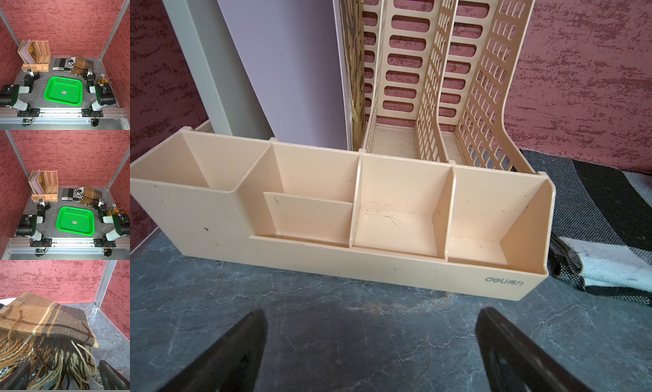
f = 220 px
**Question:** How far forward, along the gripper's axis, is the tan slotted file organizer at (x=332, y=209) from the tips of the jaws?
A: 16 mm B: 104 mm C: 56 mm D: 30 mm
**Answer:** B: 104 mm

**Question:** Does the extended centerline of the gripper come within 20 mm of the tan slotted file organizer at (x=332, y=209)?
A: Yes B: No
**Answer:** B: No

